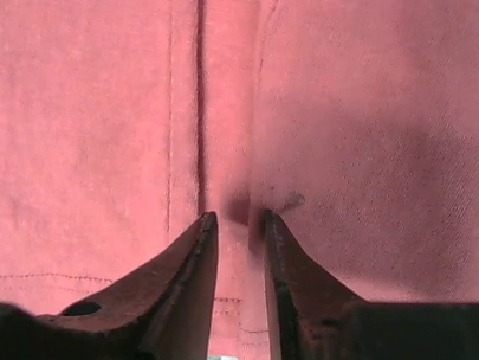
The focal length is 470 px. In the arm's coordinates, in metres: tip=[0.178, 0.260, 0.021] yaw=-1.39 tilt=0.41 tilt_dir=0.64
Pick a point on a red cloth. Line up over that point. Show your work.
Red cloth: at (382, 64)
Where the gripper would land: (245, 212)
Offset right in the picture: about 0.039 m
Offset up in the picture: about 0.052 m
Picture right, in the arm's axes = (cos(yaw), sin(yaw)) = (cos(-1.39), sin(-1.39)) = (0.180, -0.984)
Picture up, in the arm's axes = (-sin(yaw), cos(yaw)) = (0.984, 0.180)
Move = offset right * picture right + offset up * picture up = 0.039 * (0.180, -0.984) + 0.052 * (0.984, 0.180) = (0.058, -0.029) m
Target = tip + move = (0.178, 0.260) + (0.058, -0.029) = (0.236, 0.231) m
Length of the move = sqrt(0.058^2 + (-0.029)^2) = 0.065 m
Lined up before the move (within 0.02 m)? 0.065 >= 0.02, so no
